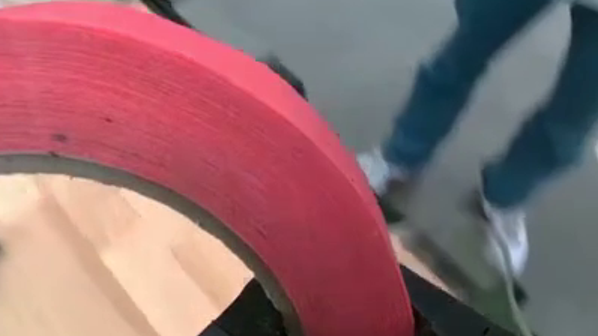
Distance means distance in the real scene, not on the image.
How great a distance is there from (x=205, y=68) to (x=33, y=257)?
39.3cm

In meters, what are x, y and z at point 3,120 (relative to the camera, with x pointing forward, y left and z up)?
(0.064, 0.039, 0.006)

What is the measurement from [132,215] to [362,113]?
101.3cm

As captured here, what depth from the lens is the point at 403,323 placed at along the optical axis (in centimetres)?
8.0

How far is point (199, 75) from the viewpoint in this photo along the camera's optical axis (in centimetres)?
6.7

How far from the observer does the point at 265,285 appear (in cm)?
7.6

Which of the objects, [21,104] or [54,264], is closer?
[21,104]

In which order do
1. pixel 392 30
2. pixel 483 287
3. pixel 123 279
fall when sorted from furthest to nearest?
pixel 392 30, pixel 483 287, pixel 123 279

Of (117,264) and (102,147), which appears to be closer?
(102,147)

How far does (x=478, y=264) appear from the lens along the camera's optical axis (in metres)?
1.072

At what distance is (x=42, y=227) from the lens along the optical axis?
406 mm

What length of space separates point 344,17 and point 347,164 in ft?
5.146

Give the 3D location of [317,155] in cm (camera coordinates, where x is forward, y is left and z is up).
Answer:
(7.0, -0.3, 0.2)

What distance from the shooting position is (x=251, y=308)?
7.9cm

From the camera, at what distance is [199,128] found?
6.8 cm

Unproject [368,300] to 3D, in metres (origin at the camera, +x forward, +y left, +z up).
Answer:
(0.075, -0.011, -0.021)

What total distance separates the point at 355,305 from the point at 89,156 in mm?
45

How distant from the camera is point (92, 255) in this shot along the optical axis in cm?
39.4

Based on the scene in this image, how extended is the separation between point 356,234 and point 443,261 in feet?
3.502

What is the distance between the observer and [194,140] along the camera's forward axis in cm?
6.8

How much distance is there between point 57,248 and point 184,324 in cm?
12.8

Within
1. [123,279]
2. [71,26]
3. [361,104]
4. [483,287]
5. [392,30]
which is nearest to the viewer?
[71,26]

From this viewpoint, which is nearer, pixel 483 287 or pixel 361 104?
pixel 483 287
